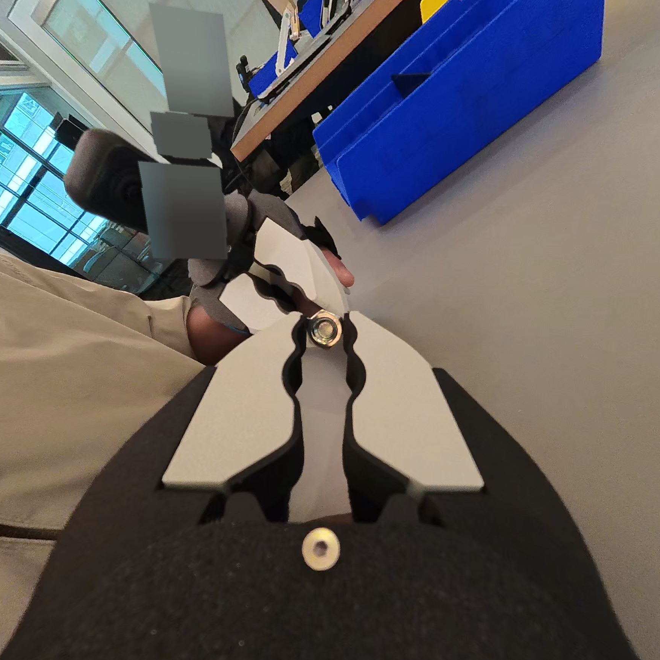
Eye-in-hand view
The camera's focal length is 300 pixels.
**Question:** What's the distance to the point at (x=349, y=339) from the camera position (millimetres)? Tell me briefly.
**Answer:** Somewhere near 117 mm.

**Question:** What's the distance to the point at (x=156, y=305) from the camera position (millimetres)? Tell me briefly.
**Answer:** Somewhere near 440 mm.

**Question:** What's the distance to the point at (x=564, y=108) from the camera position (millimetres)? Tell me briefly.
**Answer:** Somewhere near 316 mm.

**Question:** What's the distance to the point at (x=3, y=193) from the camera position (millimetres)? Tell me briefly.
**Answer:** Somewhere near 3815 mm.

